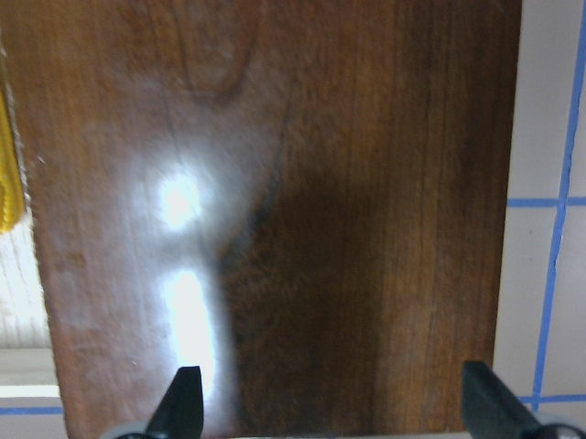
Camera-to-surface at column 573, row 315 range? ~478 mm
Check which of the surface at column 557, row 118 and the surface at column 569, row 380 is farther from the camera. The surface at column 569, row 380
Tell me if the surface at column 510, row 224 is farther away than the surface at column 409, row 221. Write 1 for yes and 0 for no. 1
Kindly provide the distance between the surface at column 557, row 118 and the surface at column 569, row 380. ~305 mm
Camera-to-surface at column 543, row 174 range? ~443 mm
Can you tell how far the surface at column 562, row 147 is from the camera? ~437 mm
